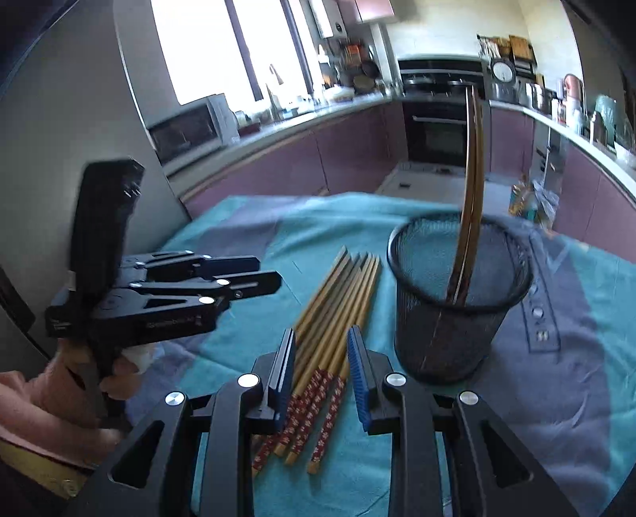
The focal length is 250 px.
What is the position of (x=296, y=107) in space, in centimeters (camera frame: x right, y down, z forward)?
(-18.1, -127.6, 152.7)

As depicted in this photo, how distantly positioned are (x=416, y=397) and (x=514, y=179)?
2543mm

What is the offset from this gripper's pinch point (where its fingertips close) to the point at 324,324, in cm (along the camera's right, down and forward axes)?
(0.3, 1.0, 9.9)

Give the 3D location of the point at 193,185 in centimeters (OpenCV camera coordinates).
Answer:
(-37.6, -26.8, 62.2)

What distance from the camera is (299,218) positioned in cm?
36.5

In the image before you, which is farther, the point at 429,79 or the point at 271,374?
the point at 429,79

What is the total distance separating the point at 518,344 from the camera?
15.6 cm

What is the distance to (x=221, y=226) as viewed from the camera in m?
0.429

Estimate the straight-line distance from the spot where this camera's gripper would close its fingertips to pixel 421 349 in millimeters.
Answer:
75

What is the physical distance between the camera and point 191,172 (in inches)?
24.74

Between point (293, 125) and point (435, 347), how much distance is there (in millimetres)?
1043

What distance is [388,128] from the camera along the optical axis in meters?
1.891

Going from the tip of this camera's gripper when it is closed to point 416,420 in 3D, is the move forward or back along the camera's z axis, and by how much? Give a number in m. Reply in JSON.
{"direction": "back", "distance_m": 0.069}

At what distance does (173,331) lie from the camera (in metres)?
0.108

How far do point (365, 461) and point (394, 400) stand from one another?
0.103 meters

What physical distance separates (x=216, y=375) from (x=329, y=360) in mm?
113

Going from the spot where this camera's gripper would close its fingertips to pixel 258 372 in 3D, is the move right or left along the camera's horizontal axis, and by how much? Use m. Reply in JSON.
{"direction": "left", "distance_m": 0.025}

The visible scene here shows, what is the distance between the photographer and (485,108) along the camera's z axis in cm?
134.2

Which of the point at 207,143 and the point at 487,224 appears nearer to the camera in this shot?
the point at 487,224

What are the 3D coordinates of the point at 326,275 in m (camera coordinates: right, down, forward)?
(0.008, -0.001, 0.275)

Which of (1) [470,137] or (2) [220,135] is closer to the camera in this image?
(1) [470,137]

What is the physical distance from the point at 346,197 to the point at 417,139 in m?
2.132

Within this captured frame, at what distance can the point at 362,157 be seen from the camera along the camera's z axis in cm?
152.5

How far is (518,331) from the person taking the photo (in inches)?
6.49

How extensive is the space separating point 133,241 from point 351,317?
515 millimetres

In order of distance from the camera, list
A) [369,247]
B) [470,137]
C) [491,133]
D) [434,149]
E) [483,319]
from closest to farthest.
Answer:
[483,319] → [470,137] → [369,247] → [491,133] → [434,149]

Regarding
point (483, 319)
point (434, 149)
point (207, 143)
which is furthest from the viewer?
point (434, 149)
